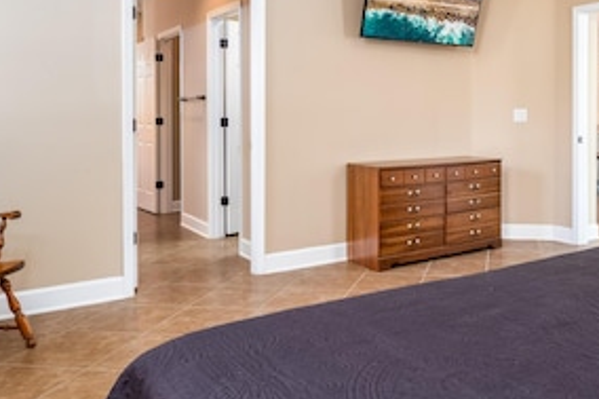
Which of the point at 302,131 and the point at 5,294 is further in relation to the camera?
the point at 302,131

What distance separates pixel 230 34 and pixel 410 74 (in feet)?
5.47

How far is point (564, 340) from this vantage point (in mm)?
1189

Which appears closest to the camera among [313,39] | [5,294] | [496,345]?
[496,345]

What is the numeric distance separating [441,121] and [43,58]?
2.95 metres

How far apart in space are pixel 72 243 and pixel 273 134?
54.8 inches

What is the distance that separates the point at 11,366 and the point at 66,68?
1.62 m

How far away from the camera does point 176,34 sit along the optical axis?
6288 millimetres

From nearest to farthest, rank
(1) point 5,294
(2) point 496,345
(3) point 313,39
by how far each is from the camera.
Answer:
(2) point 496,345 < (1) point 5,294 < (3) point 313,39

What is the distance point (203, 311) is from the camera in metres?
3.62

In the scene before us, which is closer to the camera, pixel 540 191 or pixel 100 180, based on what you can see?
pixel 100 180

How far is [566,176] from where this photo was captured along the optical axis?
15.6 ft

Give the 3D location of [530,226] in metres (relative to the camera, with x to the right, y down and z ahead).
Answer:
(2.07, 0.25, 4.99)

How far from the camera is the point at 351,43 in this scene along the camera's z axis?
4468mm

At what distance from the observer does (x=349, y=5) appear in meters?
4.40

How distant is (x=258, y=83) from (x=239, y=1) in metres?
0.87

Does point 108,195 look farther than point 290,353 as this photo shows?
Yes

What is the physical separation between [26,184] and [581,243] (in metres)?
4.04

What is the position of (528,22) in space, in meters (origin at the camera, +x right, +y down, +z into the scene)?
(2.04, -1.58, 4.79)

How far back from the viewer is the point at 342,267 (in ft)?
14.7

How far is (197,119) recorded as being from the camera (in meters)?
5.88

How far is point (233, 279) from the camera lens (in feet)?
13.9

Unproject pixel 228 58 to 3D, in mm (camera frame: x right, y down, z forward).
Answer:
(-596, -1286, 5365)
